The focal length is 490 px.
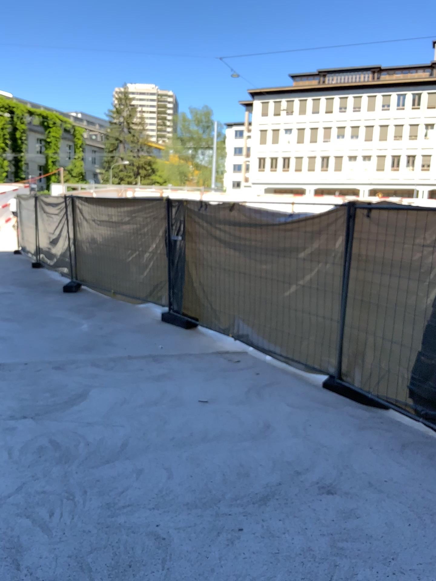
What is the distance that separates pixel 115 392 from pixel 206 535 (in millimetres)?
2315

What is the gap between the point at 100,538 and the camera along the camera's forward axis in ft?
7.89

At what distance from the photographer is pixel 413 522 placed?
266cm

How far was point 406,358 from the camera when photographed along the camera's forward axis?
445 centimetres

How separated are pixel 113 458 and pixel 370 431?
2009 millimetres

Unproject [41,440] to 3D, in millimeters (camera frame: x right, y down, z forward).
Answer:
(-1269, 1080, 3488)

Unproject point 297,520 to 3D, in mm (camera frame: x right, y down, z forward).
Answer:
(422, 1241, 2629)

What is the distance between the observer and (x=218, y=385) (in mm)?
4910

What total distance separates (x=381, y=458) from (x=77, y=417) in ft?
7.66

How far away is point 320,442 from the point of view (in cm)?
363

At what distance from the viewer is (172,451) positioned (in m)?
3.38

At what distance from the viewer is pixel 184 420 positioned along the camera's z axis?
13.0ft

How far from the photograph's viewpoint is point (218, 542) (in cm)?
241

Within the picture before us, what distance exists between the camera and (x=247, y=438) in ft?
12.0

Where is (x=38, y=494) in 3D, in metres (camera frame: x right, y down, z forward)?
(-1.02, 1.17, 2.77)
